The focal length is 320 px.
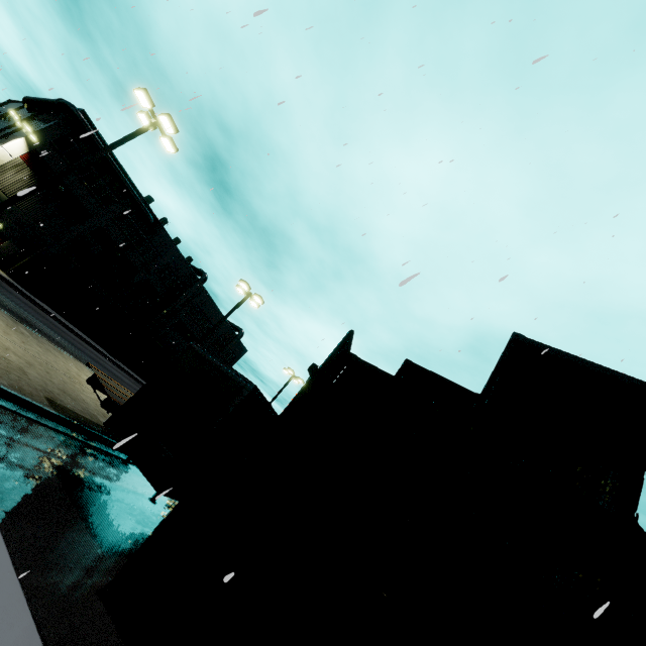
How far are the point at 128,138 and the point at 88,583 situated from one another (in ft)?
48.0

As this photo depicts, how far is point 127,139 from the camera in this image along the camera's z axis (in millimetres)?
13039

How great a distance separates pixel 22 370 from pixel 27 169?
29.3m

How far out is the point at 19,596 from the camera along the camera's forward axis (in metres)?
3.98

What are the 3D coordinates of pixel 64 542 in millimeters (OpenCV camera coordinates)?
(-4349, 3688, 5426)

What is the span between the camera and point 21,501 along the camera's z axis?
5.51 meters

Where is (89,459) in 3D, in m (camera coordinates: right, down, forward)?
(-6.58, 3.85, 9.10)

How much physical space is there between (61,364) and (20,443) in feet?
32.0

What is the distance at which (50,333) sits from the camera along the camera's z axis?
73.7 feet

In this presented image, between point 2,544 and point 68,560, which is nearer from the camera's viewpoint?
point 2,544

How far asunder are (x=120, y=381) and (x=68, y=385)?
1788cm

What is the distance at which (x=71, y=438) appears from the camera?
9422 millimetres

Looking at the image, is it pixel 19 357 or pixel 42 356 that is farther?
pixel 42 356

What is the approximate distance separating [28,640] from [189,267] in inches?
1801

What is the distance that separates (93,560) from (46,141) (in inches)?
1470

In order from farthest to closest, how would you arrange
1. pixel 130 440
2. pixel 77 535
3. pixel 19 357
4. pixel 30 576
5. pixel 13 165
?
pixel 13 165
pixel 19 357
pixel 130 440
pixel 77 535
pixel 30 576

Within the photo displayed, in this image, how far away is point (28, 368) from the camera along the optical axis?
10953 mm

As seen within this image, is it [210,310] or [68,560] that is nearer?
[68,560]

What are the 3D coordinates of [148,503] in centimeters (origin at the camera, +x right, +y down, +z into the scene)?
(-521, 540, 967)

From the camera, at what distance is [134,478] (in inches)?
414

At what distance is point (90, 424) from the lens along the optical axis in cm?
1084

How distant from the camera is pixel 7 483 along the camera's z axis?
5.62m

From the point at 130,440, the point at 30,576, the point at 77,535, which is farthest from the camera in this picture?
the point at 130,440
